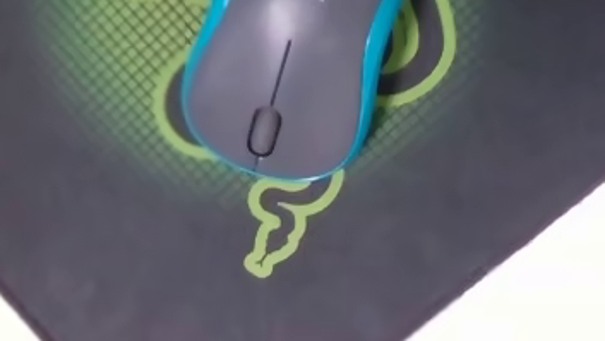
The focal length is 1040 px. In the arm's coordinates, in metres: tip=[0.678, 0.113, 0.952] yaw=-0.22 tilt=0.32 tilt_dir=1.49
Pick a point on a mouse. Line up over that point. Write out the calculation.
Mouse: pixel (285, 57)
Where the gripper would land: (341, 73)
Offset right in the picture ≈ -0.016 m
Offset up in the picture ≈ 0.005 m
Picture right, in the arm's axes = (cos(yaw), sin(yaw)) = (cos(-0.22), sin(-0.22)) = (0.976, -0.218)
Picture up, in the arm's axes = (-sin(yaw), cos(yaw)) = (0.218, 0.976)
Move = offset right × picture right + offset up × picture up = -0.016 × (0.976, -0.218) + 0.005 × (0.218, 0.976) = (-0.015, 0.008) m
New position = tip + move = (0.678, 0.113) + (-0.015, 0.008) = (0.663, 0.121) m
Distance to move = √((-0.015)² + 0.008²) = 0.017 m
Lined up already (within 0.02 m)? 0.017 < 0.02, so yes
